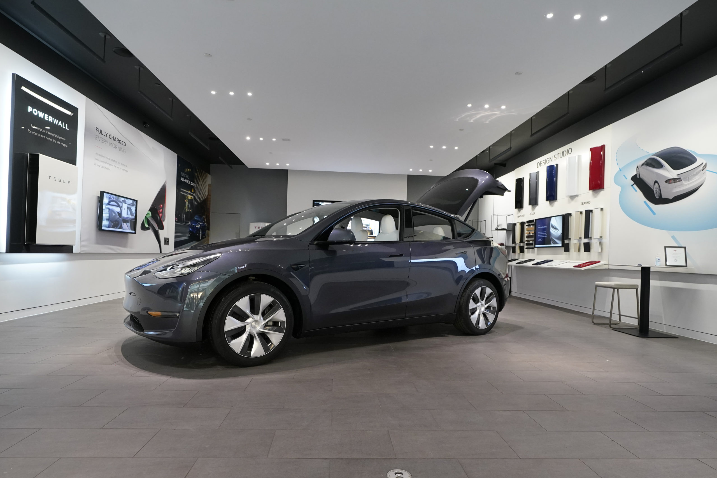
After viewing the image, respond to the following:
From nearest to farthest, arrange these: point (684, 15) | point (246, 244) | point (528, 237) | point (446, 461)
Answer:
point (446, 461) → point (246, 244) → point (684, 15) → point (528, 237)

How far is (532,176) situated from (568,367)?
272 inches

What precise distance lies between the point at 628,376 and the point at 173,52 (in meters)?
6.10

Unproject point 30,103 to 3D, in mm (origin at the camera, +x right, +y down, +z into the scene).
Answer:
(-4264, -1765, 4922)

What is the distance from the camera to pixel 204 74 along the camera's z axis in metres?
5.61

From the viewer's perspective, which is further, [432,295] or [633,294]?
[633,294]

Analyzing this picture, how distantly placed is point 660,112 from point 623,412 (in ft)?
17.1

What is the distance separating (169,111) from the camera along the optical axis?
8469 mm

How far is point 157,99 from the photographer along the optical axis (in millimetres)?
7828

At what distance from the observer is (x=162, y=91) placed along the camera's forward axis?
293 inches

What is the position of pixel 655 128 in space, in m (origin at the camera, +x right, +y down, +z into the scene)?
(4.37, -1.62, 5.56)

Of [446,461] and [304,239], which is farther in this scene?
[304,239]

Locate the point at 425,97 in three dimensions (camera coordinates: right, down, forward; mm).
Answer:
(1101, -2341, 6258)

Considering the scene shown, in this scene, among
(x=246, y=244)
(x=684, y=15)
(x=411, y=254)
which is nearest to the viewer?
(x=246, y=244)

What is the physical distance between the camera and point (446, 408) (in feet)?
7.11

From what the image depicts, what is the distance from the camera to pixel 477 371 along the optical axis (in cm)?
290

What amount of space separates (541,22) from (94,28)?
5.75m

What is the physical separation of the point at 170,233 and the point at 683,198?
1049 centimetres

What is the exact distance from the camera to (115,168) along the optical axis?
729cm

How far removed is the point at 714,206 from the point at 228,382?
18.9 ft

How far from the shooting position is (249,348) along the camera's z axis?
2.78 m

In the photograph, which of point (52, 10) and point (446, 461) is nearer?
point (446, 461)

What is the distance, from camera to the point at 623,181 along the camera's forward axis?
239 inches
